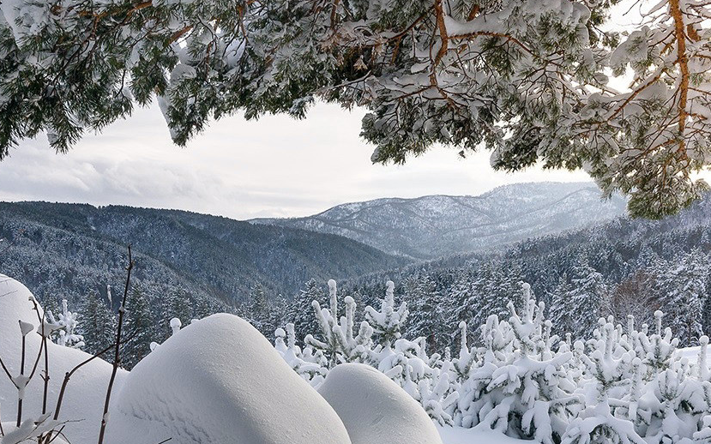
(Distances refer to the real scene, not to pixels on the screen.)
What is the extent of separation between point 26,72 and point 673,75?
358cm

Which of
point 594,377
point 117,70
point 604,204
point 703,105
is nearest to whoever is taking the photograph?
point 117,70

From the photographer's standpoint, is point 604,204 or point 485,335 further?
point 485,335

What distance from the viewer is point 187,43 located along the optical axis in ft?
12.6

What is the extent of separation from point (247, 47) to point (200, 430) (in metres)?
2.13

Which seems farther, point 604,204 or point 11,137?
point 604,204

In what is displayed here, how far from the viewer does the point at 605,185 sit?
15.7ft

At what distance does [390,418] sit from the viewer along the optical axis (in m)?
4.00

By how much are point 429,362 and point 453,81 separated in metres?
7.09

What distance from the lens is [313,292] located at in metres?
44.7

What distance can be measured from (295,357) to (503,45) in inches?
286

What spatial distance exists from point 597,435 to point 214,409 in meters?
6.29

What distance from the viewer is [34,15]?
2.75 metres

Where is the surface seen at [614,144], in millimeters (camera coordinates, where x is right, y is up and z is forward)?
(1839, 510, 4422)

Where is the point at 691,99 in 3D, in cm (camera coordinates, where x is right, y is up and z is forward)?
(215, 75, 400)

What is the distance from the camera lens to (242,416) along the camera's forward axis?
311cm

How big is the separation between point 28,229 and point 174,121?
77.1 meters

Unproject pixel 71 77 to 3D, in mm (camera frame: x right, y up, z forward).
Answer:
(-1369, 658, 3407)

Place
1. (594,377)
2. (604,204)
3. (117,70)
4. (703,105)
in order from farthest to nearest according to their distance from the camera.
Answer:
(594,377), (604,204), (703,105), (117,70)

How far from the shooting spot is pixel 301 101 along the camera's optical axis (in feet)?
15.4

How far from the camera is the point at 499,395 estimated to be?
28.2ft

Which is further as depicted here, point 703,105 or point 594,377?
point 594,377

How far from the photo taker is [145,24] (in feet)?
10.2
